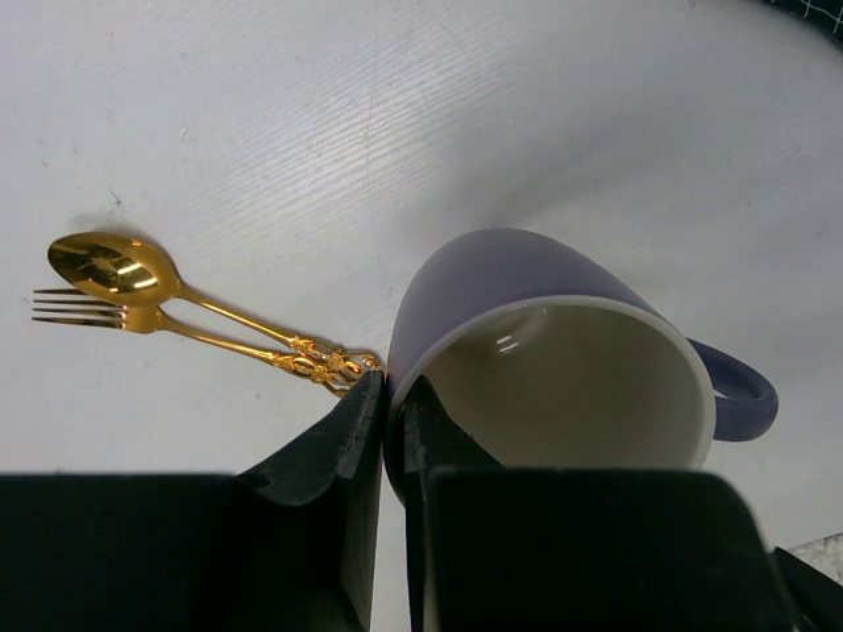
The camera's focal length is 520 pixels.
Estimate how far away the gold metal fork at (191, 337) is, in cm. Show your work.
Actual size ≈ 19.8 cm
Endpoints: (37, 299), (341, 374)
Size in the image = √((341 − 37)² + (374 − 299)²) = 313 px
Distance from the camera = focal length × actual size / size in the image = 520 × 19.8 / 313 = 32.9 cm
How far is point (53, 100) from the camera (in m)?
0.28
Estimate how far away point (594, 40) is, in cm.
25.7
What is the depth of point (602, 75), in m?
0.26
